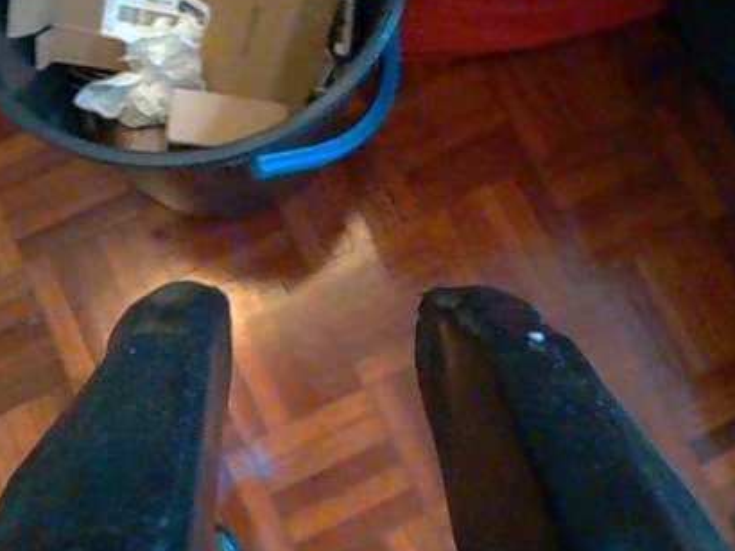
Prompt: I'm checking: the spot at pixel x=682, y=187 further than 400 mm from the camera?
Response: Yes.

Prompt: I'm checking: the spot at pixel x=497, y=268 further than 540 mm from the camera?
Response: Yes.

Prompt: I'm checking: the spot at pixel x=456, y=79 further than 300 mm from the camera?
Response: Yes.

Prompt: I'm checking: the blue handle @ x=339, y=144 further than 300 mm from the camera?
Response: Yes.

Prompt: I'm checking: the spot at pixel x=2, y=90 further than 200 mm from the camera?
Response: Yes.

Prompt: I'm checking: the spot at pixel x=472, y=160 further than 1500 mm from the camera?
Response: No.

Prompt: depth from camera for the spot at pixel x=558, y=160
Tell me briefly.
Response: The camera is 723 mm from the spot at pixel x=558, y=160.

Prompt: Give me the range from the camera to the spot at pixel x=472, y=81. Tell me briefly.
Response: Estimated at 724 mm.

